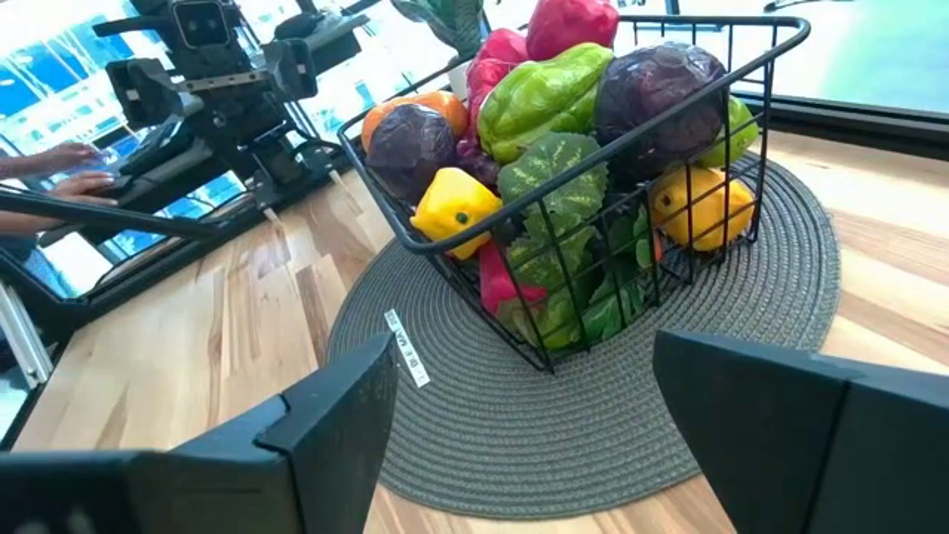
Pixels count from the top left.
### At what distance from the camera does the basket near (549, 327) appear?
around 269 mm

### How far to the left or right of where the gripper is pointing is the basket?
28 mm to the right

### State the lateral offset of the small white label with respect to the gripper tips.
66 mm to the left

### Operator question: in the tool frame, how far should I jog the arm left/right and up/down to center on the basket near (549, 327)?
28 mm to the right, 70 mm down

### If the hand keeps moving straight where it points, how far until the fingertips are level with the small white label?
around 215 mm

